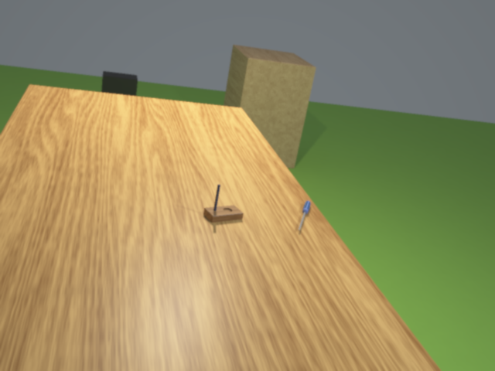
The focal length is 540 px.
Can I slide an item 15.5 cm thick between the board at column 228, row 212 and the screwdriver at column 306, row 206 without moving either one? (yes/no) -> no
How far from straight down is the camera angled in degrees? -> 68°
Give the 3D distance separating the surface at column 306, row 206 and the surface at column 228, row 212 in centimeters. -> 17.4 cm
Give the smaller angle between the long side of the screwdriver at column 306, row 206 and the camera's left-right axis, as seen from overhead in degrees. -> 77°
